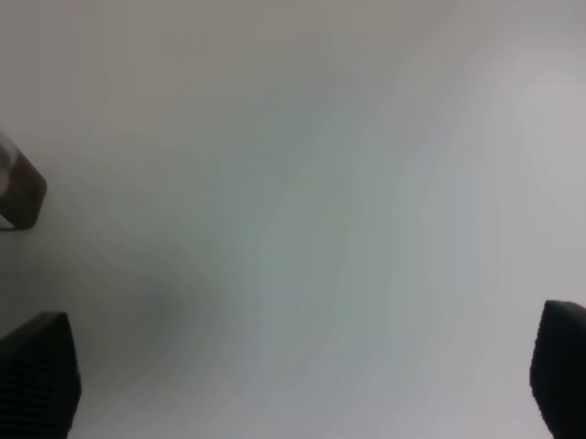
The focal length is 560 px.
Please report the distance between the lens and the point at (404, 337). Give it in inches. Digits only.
13.1
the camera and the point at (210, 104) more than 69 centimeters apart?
no
